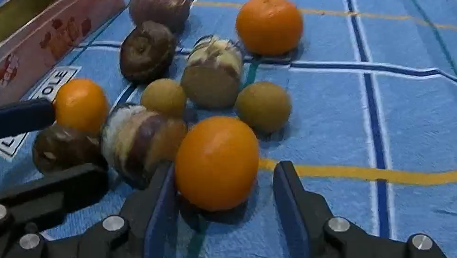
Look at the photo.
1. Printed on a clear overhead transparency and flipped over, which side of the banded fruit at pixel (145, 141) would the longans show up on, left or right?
Left
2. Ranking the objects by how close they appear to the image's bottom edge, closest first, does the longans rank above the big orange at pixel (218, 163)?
No
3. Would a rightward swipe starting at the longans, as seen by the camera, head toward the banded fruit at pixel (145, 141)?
No
